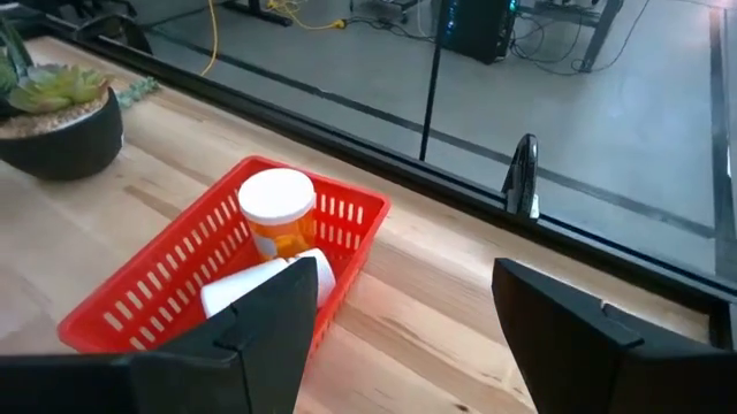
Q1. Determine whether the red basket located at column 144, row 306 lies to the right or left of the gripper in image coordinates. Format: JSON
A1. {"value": "left"}

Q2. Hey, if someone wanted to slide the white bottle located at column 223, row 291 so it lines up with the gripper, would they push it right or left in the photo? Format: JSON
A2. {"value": "right"}

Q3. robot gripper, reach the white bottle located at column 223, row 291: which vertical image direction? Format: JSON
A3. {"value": "down"}

